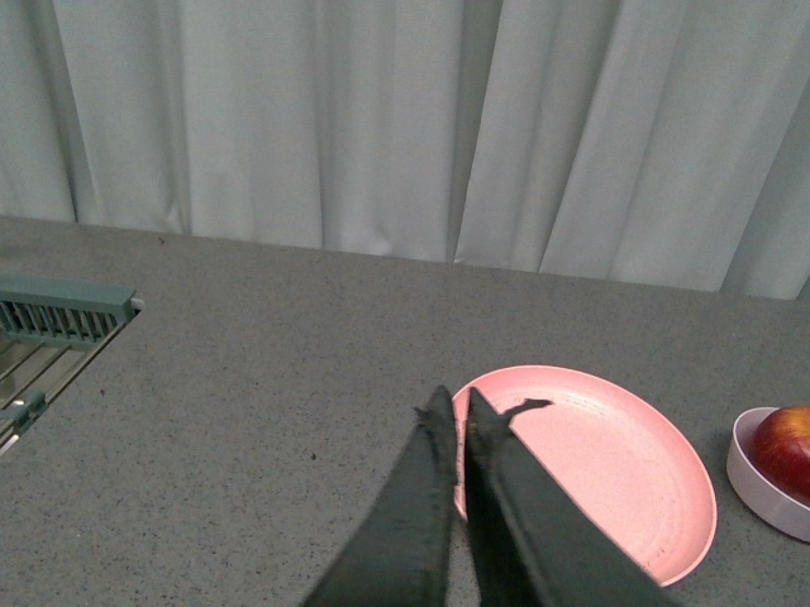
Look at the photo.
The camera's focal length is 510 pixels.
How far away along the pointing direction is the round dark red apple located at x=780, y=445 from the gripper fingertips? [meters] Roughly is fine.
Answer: 0.22 m
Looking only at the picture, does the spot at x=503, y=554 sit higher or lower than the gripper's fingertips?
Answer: Lower
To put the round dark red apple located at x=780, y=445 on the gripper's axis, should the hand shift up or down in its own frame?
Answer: Down
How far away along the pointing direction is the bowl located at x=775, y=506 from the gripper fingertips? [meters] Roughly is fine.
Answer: 0.19 m
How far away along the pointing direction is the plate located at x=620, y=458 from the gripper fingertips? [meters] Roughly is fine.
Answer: 0.25 m
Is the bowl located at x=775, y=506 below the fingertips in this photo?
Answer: Yes
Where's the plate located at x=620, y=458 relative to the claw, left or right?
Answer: Right
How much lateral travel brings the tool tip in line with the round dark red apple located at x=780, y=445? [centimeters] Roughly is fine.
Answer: Right by 30 cm
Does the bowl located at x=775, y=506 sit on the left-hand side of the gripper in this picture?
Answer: No
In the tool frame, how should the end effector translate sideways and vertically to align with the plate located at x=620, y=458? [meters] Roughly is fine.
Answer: Right by 0.19 m, down by 0.28 m
